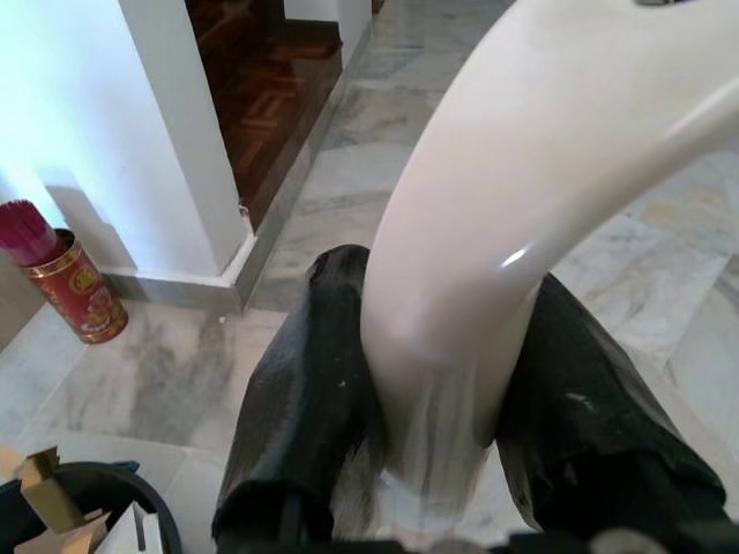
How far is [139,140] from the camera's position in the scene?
726 millimetres

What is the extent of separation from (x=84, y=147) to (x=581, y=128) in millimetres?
871

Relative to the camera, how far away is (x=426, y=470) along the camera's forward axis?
0.251 feet

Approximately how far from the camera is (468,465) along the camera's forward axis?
0.261ft

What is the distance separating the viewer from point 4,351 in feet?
3.14

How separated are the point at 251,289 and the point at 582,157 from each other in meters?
1.02

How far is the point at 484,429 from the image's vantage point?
72mm

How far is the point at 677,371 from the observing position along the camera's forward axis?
2.855 feet

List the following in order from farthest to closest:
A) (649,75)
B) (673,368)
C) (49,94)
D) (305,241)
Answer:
(305,241)
(673,368)
(49,94)
(649,75)

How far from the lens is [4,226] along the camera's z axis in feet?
2.51

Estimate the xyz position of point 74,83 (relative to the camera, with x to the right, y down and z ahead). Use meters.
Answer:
(-0.426, -0.269, 0.673)

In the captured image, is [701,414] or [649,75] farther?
[701,414]

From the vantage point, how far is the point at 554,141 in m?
0.07

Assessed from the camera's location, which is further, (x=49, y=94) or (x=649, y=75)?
(x=49, y=94)

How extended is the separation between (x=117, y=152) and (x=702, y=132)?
2.767 ft

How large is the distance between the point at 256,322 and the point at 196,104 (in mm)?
443

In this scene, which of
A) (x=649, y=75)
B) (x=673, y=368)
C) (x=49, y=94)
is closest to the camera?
(x=649, y=75)

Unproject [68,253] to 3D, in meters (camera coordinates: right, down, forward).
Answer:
(-0.536, -0.030, 0.829)

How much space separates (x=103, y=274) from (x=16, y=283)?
0.17 m

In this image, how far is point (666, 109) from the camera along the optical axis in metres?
0.06

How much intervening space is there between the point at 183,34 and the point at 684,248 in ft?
3.71

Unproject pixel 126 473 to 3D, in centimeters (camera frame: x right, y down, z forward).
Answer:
(-26.5, 22.1, 50.7)

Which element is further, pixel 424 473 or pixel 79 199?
pixel 79 199
